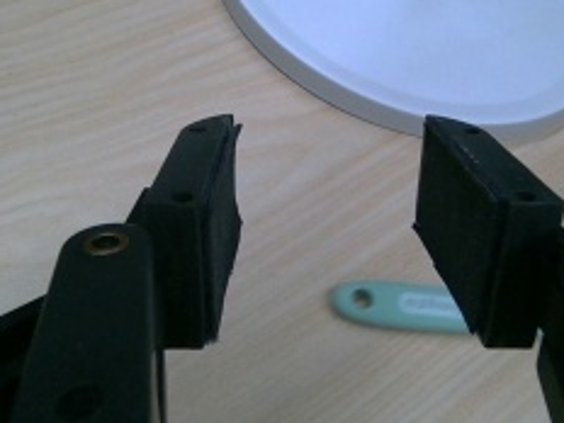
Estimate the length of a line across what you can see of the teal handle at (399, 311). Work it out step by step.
Physical size ≈ 1.5 cm
Endpoints: (398, 329), (402, 283)
Apparent size = √((402 - 398)² + (329 - 283)²) = 46 px
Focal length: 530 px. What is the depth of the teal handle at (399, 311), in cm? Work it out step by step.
Distance = focal length · physical size / apparent size = 530 · 1.5 / 46 = 17.3 cm
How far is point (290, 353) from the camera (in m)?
0.16
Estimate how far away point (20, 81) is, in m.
0.20
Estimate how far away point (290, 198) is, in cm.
19.6
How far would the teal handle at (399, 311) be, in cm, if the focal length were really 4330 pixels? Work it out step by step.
Distance = focal length · physical size / apparent size = 4330 · 1.5 / 46 = 141.2 cm
